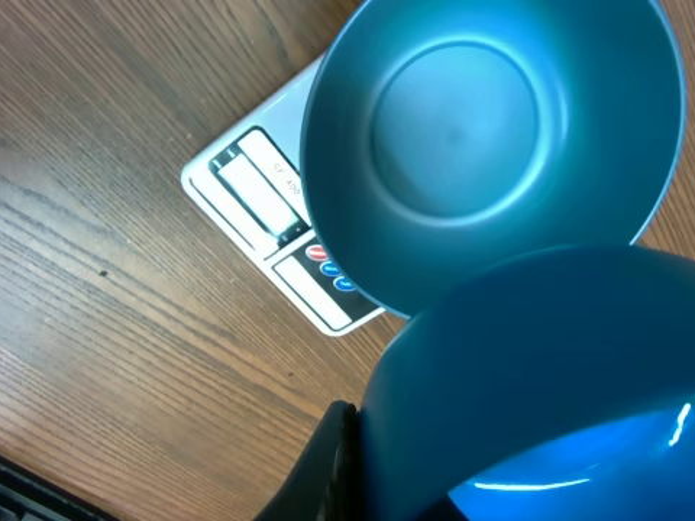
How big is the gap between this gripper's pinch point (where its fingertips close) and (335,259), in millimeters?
120

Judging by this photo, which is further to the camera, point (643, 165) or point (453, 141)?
point (453, 141)

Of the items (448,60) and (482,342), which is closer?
(482,342)

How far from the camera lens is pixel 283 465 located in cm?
40.2

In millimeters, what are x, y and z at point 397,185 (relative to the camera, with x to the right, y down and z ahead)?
(28, -42, 265)

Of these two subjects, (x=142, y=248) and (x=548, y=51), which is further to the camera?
(x=142, y=248)

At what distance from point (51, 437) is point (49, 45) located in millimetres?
283

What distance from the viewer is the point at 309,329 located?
345 mm

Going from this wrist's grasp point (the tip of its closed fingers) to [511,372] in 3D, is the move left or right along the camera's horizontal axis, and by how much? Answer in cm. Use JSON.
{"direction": "right", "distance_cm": 1.9}

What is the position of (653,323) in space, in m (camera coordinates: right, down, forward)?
(0.042, 0.009, 0.061)

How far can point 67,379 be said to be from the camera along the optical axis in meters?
0.347

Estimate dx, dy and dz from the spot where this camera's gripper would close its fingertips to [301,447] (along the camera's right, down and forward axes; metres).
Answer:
(-0.042, 0.123, 0.301)

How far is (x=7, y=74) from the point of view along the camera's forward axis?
25.9 centimetres

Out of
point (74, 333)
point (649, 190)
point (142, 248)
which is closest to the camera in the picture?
point (649, 190)

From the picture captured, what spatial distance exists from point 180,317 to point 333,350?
0.112 meters

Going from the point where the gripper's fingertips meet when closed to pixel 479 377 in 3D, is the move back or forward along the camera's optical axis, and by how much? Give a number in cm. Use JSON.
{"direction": "back", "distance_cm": 3.0}

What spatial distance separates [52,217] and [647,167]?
33.0 cm

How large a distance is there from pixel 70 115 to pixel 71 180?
1.51 inches

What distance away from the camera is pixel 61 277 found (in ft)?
1.023

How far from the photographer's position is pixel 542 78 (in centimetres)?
24.0

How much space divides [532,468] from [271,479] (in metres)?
0.355

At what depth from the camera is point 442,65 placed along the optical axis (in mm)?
239

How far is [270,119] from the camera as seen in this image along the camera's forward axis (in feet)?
0.852

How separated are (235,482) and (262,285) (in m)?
0.195

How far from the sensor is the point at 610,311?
0.214ft

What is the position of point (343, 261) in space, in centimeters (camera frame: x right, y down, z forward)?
(-0.1, 0.0, 21.6)

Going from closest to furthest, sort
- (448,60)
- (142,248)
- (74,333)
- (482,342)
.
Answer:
(482,342)
(448,60)
(142,248)
(74,333)
